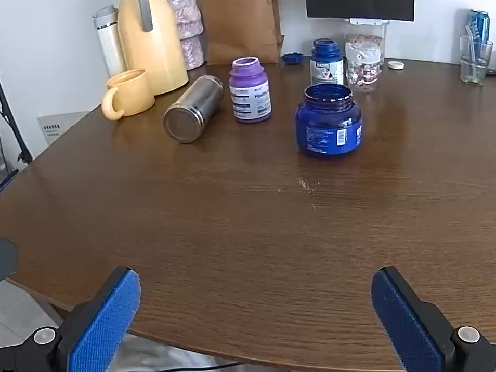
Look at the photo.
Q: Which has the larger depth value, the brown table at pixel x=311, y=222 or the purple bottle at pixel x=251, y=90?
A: the purple bottle
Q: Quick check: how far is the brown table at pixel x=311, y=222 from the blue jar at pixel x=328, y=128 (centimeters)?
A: ~12.2 cm
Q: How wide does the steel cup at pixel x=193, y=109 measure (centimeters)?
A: ~5.9 cm
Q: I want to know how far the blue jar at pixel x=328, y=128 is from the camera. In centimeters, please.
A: ~37.6 cm
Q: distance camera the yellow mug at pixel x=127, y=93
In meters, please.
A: ~0.588 m
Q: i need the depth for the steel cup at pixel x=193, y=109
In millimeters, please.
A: ~458 mm
